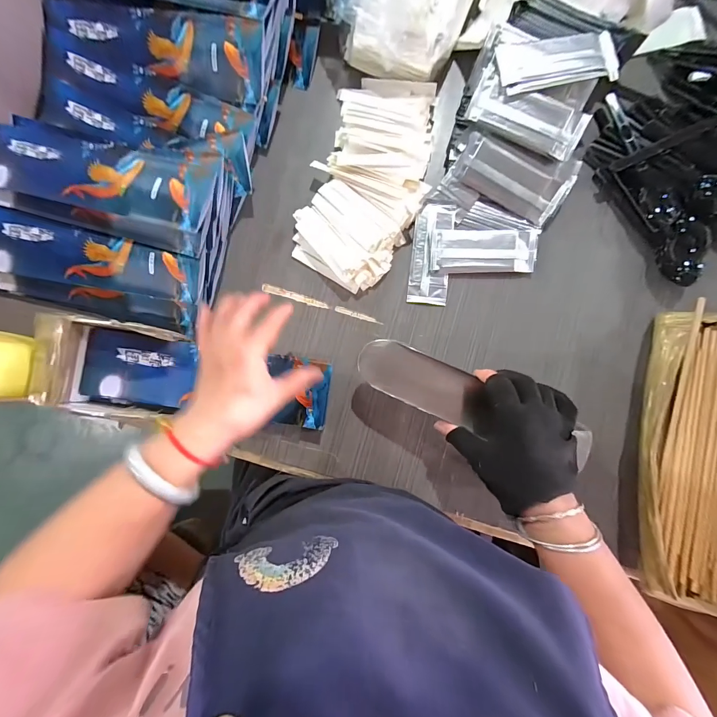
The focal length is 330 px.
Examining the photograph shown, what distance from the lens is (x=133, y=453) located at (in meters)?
0.26

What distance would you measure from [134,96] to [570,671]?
25.59 inches

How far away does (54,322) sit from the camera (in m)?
0.35

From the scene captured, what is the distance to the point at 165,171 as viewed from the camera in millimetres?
352

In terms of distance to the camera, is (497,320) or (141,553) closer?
(141,553)

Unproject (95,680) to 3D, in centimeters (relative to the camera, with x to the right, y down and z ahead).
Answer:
(-13.2, 16.2, 16.4)

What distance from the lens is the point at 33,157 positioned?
14.35 inches

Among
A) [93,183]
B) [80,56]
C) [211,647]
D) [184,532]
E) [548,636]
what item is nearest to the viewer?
[211,647]

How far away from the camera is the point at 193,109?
39.2 cm

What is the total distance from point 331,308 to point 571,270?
0.29 m

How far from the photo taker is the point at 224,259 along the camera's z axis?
1.335ft

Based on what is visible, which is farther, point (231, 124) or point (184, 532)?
point (184, 532)

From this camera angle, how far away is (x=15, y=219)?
38.4cm

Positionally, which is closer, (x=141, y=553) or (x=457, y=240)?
(x=141, y=553)

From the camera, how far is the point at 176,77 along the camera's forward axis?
15.26 inches

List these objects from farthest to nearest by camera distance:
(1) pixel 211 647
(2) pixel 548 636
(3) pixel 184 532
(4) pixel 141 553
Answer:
(3) pixel 184 532, (4) pixel 141 553, (2) pixel 548 636, (1) pixel 211 647

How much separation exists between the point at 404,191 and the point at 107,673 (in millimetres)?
452

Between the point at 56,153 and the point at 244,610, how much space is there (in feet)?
1.62

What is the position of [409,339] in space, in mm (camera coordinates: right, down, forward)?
(62, -23, 400)

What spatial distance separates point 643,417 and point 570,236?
0.732 ft

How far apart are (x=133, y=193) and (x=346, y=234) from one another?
23.3 cm

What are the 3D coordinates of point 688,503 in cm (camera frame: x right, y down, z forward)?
(34.1, 15.0, 34.1)

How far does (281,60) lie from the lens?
1.292 feet
